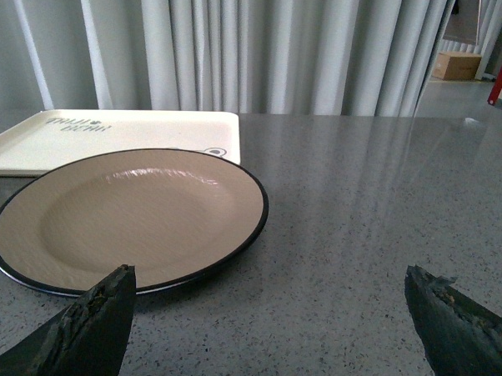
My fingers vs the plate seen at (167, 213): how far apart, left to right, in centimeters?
Left 7.5 cm.

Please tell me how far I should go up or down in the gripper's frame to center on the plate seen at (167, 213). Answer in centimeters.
Down 10.3 cm.

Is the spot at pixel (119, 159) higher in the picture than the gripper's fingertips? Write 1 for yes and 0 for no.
1.

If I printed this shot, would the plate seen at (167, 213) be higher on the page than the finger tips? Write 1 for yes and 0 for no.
1.

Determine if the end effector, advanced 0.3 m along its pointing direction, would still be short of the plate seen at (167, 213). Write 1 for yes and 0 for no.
0

